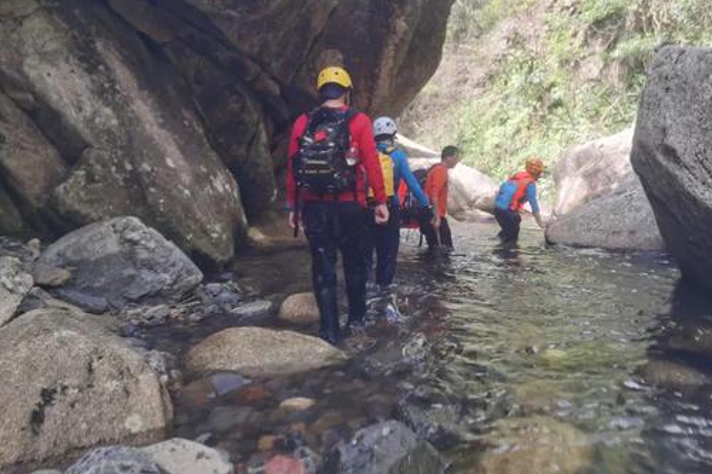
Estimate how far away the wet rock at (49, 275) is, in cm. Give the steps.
Edges: (32, 274), (70, 279)
Real size ≈ 34.9 cm
Size in the image = sqrt((70 - 32)^2 + (279 - 274)^2) = 38 px
Focal length ≈ 630 px
Depth = focal length * real size / size in the image = 630 * 34.9 / 38 = 578.6 cm
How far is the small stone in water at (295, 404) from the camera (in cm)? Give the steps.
Edges: (279, 403), (315, 403)
Real size ≈ 23.8 cm
Size in the image = 315 - 279 = 36 px
Depth = focal length * real size / size in the image = 630 * 23.8 / 36 = 416.5 cm
